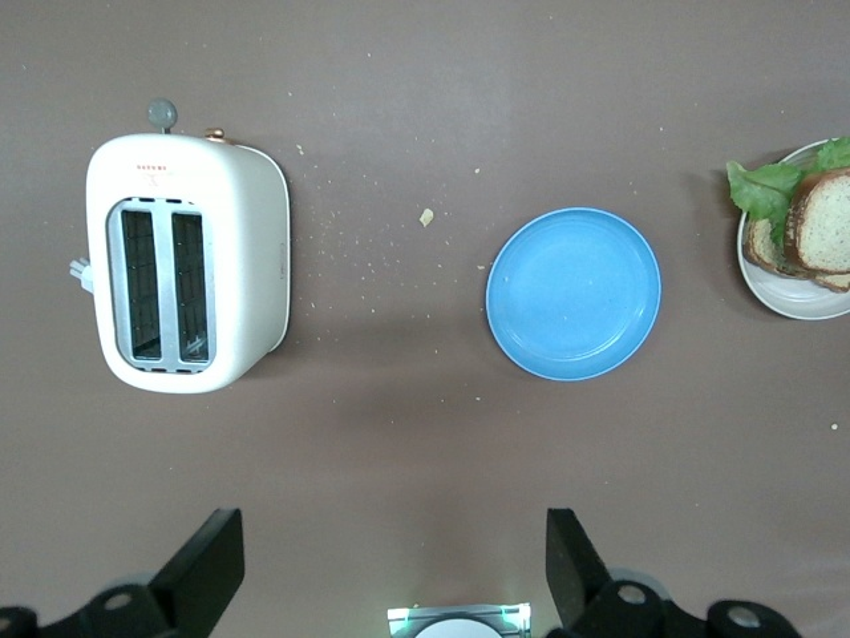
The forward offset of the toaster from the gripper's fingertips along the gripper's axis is 0.288 metres.
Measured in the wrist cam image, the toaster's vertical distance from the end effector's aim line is 0.083 metres up.
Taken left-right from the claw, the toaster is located 0.203 metres left.
